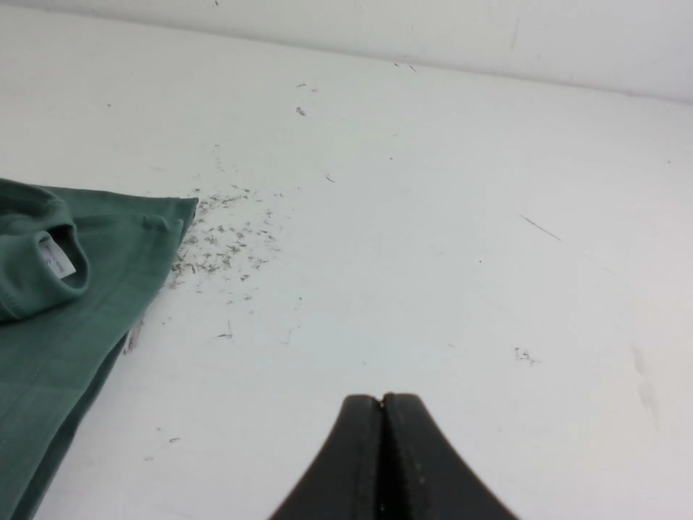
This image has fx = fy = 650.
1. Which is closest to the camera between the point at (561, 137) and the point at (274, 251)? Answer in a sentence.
Looking at the point at (561, 137) and the point at (274, 251), the camera sits closer to the point at (274, 251).
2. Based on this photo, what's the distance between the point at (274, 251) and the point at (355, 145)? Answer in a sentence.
The straight-line distance between the point at (274, 251) and the point at (355, 145) is 18.7 cm.
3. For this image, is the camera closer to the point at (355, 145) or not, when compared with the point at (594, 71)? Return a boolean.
true
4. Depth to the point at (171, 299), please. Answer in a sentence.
The camera's distance to the point at (171, 299) comes out to 36.6 cm.
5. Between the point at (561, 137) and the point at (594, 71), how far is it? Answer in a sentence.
distance from the point at (594, 71) to the point at (561, 137) is roughly 19.1 cm
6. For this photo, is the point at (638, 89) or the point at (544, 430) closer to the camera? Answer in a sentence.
Weighing the point at (638, 89) against the point at (544, 430) for camera distance, the nearer is the point at (544, 430).
